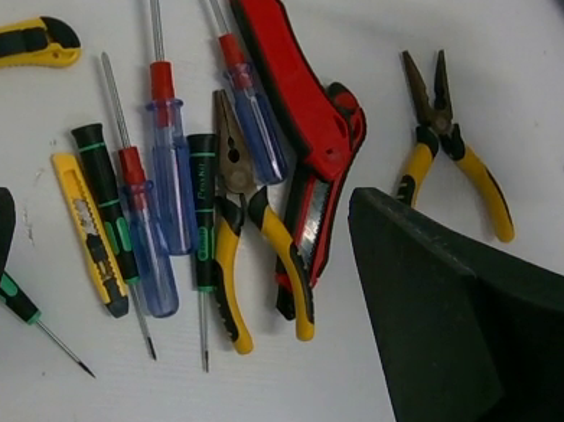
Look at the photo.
Q1. If the robot turns its camera a little to the left, does the yellow handle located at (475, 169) move toward the middle of the view?
A1. No

Q2. Relative to the yellow handle, is a leftward gripper move in the camera view a move toward or away from it?
A2. Away from

